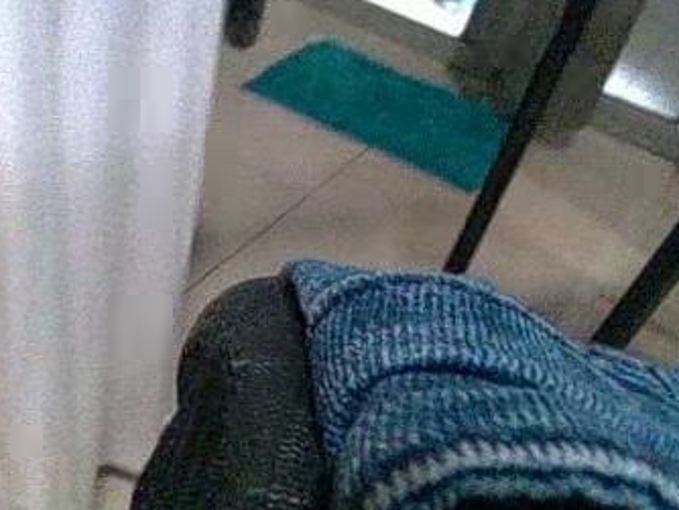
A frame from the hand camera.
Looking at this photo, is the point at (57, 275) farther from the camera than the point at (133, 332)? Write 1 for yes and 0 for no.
0
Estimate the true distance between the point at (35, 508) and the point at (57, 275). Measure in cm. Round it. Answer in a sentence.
Going straight from the point at (35, 508) to the point at (57, 275) covers 19 centimeters.
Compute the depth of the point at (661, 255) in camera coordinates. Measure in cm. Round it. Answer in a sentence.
The point at (661, 255) appears at a camera distance of 70 centimeters.
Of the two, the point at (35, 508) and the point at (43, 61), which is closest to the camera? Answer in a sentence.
Between the point at (35, 508) and the point at (43, 61), the lens is nearest to the point at (43, 61).
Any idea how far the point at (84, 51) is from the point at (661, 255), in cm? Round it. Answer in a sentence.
The point at (661, 255) lies at a distance from the point at (84, 51) of about 49 centimeters.
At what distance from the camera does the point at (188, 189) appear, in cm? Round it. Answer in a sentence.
Relative to the camera, the point at (188, 189) sits at a depth of 67 centimeters.
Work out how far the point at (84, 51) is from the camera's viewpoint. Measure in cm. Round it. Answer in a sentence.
Seen from the camera, the point at (84, 51) lies at a depth of 43 centimeters.
